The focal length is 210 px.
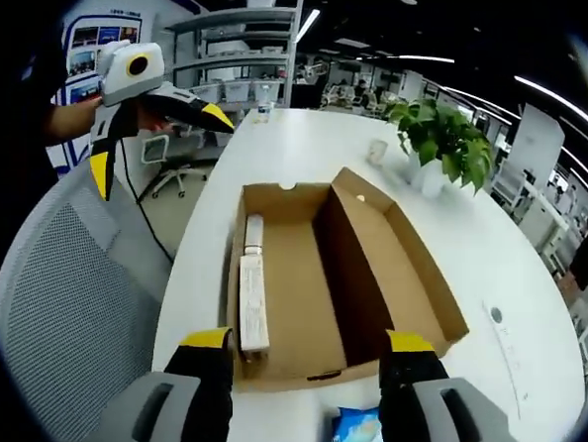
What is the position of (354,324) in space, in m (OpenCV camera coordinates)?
(0.077, 0.132, 0.236)

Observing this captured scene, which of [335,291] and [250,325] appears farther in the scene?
[335,291]

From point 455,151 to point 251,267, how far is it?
1.864 ft

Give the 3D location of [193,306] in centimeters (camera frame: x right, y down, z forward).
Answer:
(-14.4, 11.8, 25.5)

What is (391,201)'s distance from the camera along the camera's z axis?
15.91 inches

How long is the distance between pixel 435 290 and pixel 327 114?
1422 mm

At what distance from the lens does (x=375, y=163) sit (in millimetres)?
684

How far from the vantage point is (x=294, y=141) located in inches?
31.18

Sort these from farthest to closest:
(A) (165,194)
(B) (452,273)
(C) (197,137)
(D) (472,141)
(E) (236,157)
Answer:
(C) (197,137) → (A) (165,194) → (E) (236,157) → (D) (472,141) → (B) (452,273)

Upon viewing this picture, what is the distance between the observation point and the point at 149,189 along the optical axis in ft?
6.027

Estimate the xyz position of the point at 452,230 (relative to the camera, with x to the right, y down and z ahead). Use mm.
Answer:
(417, 18, 436)

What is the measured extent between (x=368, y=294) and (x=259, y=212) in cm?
23.5

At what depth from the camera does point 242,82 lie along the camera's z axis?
1.784m

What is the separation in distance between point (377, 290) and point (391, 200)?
0.849 ft

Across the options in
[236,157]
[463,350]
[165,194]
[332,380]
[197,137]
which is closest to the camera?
[332,380]

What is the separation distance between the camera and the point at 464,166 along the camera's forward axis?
423 millimetres

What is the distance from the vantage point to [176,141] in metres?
1.883

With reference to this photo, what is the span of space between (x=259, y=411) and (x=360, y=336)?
0.153 metres

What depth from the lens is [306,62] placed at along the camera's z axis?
467.3 cm

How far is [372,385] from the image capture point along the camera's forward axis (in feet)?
0.605

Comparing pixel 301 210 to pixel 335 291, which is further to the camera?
pixel 301 210

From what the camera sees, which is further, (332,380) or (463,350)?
(463,350)

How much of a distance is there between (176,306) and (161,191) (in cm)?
202.7
